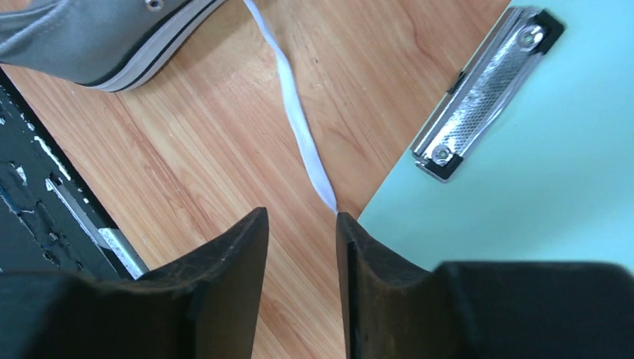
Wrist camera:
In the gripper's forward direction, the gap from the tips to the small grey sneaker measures 3 in.
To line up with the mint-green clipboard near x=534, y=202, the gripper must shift right.
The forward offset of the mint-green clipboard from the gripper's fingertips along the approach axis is 1 in.
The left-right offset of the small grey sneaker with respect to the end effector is 4 in to the left.
